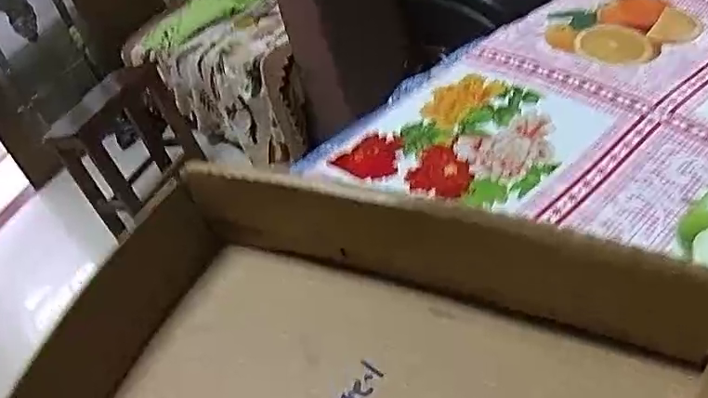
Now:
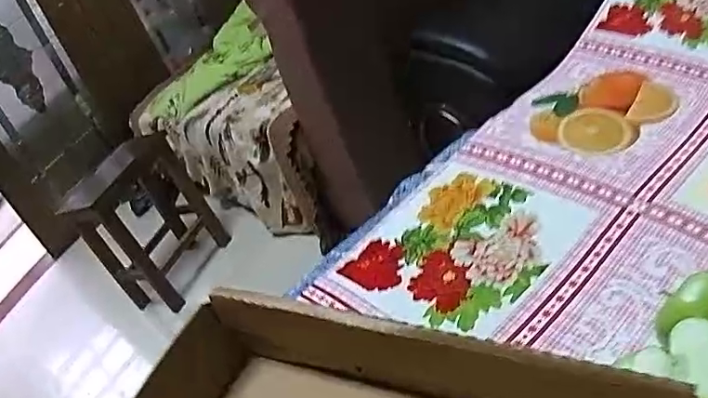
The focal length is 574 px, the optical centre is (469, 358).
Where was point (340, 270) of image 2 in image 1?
[331, 162]
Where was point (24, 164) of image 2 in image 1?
[12, 92]
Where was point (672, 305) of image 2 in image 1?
[695, 213]
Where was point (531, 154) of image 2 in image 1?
[545, 60]
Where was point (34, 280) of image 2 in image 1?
[15, 211]
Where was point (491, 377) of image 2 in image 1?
[501, 263]
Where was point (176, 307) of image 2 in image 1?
hidden
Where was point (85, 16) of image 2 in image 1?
out of view
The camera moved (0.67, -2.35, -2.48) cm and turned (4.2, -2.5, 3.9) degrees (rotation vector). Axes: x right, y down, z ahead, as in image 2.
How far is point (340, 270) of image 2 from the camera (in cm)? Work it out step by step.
Same point in image 1: (331, 162)
Lens distortion: too large to triangulate
Depth ≈ 28.1 cm
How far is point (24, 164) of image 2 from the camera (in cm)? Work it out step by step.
Same point in image 1: (12, 92)
Lens distortion: too large to triangulate
Depth ≈ 201.3 cm
